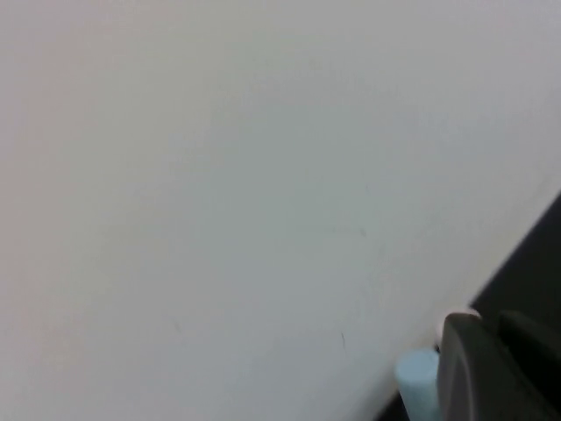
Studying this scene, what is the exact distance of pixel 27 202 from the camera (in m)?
0.47

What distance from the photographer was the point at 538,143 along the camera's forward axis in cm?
91.3

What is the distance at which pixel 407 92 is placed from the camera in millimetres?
700

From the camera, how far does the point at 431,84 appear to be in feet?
2.38

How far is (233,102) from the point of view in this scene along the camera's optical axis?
0.55 m

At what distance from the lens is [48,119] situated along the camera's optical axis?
0.46 m

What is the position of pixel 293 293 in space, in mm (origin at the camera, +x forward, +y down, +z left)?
(645, 94, -13)

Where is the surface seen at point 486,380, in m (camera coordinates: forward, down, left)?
(0.086, 0.026, -0.032)

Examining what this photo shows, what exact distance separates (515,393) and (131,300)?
1.595ft

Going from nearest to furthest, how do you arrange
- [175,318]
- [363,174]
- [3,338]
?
[3,338] → [175,318] → [363,174]

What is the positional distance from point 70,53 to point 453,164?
0.55 meters

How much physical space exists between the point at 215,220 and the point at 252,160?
78 millimetres

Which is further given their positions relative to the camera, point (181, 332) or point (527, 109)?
point (527, 109)

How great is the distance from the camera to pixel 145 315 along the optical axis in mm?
539

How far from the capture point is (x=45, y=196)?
0.47 metres

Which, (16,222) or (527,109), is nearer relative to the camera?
(16,222)

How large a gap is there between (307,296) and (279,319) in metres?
0.05

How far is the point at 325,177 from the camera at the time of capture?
0.65m

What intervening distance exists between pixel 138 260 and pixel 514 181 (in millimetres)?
650

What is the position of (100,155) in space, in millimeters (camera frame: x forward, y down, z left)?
(489, -55, 166)

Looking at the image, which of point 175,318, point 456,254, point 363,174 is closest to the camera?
point 175,318

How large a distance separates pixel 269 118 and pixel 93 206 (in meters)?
0.20
